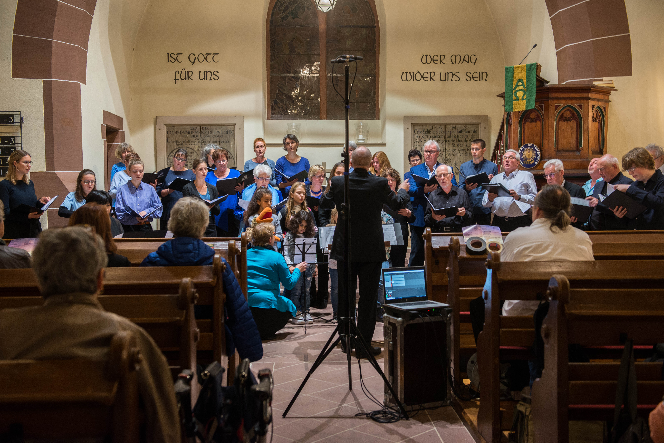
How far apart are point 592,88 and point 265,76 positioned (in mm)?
5340

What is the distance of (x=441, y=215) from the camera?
5.40 meters

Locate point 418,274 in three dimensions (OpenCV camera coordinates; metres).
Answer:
(0.59, 0.36, 3.69)

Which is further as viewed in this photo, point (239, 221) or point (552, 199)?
point (239, 221)

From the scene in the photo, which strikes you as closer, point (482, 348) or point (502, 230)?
point (482, 348)

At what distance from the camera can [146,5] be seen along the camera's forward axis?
29.7ft

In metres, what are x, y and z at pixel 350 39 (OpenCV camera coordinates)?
(0.33, -3.25, 9.69)

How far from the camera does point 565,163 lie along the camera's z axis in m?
6.60

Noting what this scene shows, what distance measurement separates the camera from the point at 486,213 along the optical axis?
5965 mm

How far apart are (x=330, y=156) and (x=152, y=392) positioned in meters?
8.05

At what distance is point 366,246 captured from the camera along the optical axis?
13.8 feet

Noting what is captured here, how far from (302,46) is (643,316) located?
852 cm

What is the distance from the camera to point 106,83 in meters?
7.94

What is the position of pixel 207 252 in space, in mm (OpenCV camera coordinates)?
(-681, 171, 2980)

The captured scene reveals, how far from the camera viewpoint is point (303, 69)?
382 inches

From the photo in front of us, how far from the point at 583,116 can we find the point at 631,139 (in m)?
0.89

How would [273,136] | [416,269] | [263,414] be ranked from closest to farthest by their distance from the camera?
[263,414] → [416,269] → [273,136]

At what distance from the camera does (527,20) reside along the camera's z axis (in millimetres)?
8258

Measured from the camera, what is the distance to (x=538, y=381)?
7.48 feet

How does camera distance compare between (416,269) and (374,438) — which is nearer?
(374,438)

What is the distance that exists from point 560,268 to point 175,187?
14.1ft

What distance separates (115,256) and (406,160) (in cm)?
688

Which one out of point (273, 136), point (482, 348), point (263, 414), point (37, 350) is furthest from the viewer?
point (273, 136)
